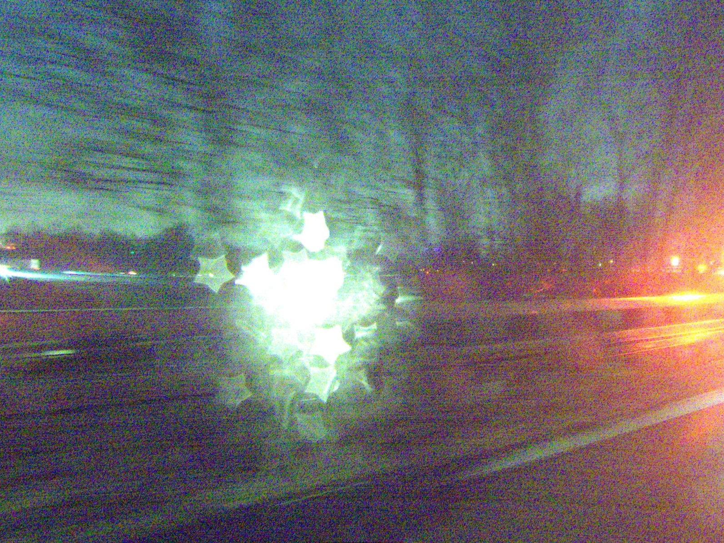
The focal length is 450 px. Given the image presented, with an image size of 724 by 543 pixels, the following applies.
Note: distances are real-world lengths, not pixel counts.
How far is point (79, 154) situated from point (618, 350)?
8808 mm

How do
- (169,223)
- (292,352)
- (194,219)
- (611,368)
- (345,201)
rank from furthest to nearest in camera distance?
(292,352)
(169,223)
(194,219)
(345,201)
(611,368)

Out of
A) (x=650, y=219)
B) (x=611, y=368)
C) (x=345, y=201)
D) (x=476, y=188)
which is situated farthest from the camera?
(x=650, y=219)

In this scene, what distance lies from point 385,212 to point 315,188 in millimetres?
3838

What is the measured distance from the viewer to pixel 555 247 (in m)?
13.2

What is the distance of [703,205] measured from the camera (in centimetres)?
1868

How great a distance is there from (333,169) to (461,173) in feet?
21.4

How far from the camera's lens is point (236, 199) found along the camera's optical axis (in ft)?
31.4

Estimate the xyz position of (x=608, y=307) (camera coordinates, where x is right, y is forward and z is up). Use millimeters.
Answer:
(3684, 6682, -521)

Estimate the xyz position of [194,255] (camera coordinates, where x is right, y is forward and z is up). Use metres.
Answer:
(-3.98, 10.55, 0.37)

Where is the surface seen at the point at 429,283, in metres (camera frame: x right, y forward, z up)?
(3.21, 21.14, -0.54)

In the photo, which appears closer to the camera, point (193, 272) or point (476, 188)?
point (193, 272)

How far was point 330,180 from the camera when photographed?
7.61 meters

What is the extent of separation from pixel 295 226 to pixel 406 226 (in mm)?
7784

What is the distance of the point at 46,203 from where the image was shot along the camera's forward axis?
322 inches

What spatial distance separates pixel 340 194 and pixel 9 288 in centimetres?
583

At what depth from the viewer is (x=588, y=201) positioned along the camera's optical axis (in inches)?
428

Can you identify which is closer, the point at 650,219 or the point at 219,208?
the point at 219,208

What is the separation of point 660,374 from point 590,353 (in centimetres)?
117

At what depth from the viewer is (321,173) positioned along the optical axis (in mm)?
8101

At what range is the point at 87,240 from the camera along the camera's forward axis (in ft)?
22.1

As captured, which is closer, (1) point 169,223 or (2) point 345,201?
(2) point 345,201

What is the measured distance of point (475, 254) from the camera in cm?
1341
